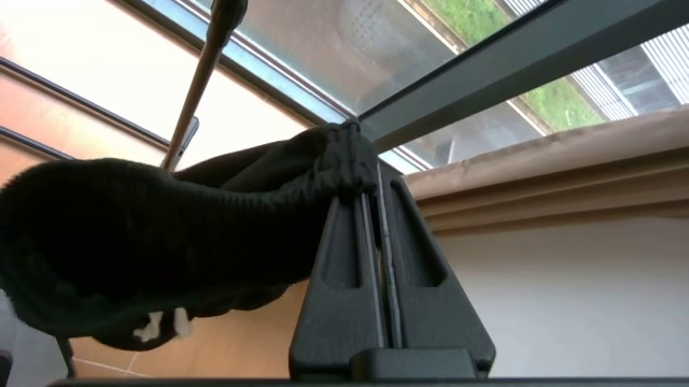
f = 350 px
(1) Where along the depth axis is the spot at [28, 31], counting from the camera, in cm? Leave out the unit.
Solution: 89.0
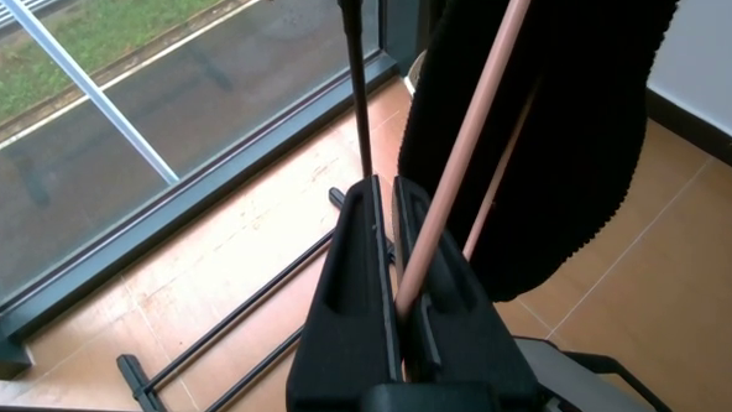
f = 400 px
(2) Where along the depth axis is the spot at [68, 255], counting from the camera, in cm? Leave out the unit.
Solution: 116.0
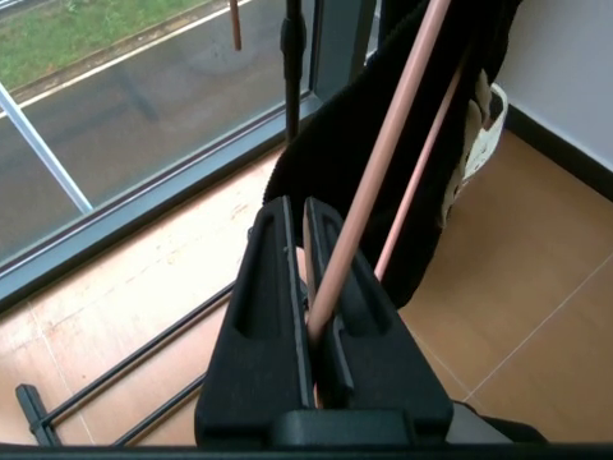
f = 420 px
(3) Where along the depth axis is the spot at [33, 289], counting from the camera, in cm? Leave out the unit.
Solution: 116.7
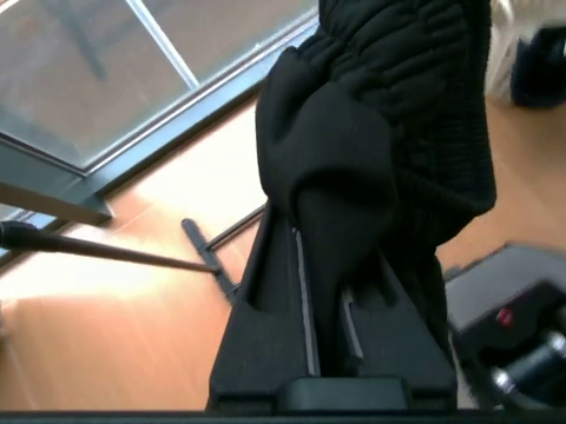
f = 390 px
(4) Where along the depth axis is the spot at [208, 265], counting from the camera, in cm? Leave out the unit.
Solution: 112.3
